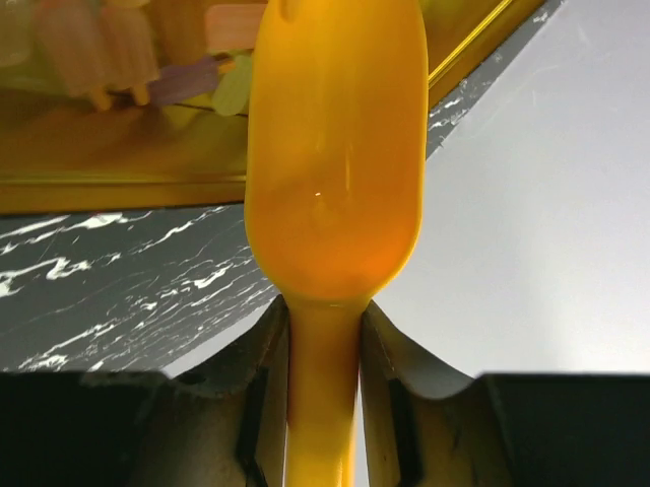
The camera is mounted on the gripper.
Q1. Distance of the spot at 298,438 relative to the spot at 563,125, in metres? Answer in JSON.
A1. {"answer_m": 0.460}

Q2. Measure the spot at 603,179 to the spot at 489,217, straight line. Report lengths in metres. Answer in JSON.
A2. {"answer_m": 0.144}

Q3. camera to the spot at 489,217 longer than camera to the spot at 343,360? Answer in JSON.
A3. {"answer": true}

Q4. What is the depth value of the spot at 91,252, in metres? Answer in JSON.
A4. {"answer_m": 0.216}

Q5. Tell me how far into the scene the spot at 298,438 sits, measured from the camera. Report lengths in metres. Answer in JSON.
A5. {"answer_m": 0.120}

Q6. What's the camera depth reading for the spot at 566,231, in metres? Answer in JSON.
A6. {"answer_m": 0.480}

